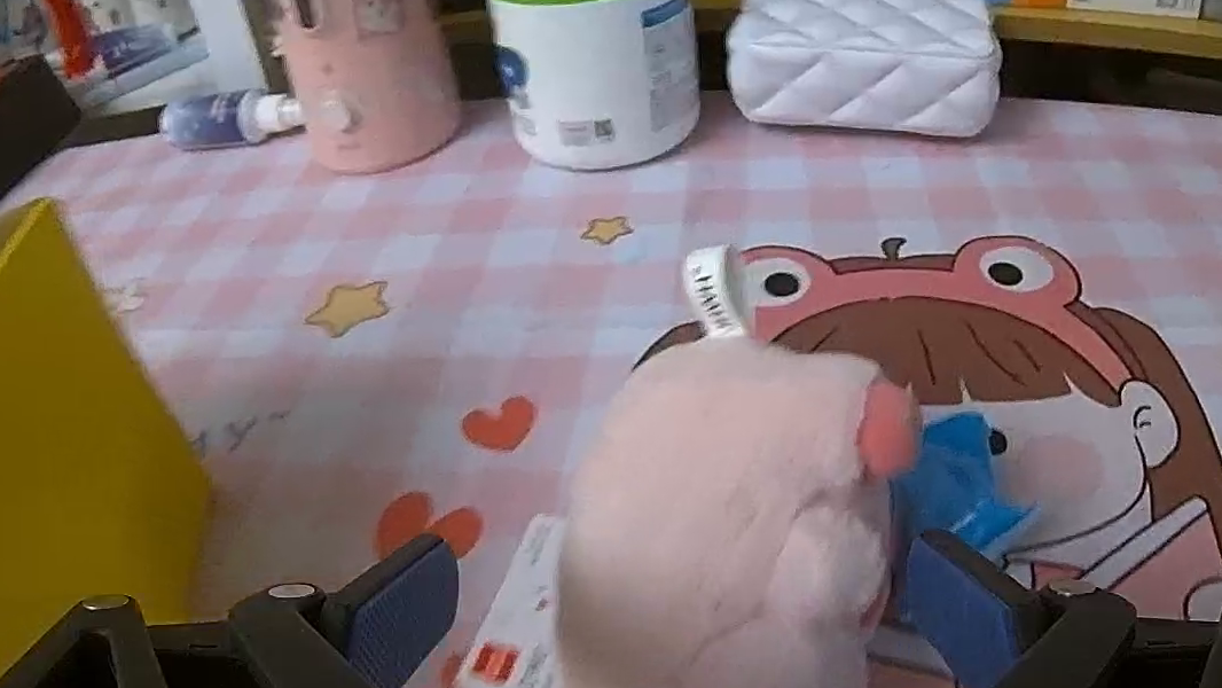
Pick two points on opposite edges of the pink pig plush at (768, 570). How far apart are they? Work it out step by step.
Physical size ~ 6.6 cm
Opposite edges: (567, 538), (886, 590)
Size in the image = sqrt((886 - 567)**2 + (590 - 538)**2) = 323 px
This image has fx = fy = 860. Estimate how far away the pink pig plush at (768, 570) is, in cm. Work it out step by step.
Depth = focal length * physical size / size in the image = 860 * 6.6 / 323 = 17.6 cm
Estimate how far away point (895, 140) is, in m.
0.40
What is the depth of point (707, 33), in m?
0.42
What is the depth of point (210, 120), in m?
0.45
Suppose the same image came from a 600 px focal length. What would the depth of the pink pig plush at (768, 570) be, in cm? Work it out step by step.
Depth = focal length * physical size / size in the image = 600 * 6.6 / 323 = 12.3 cm
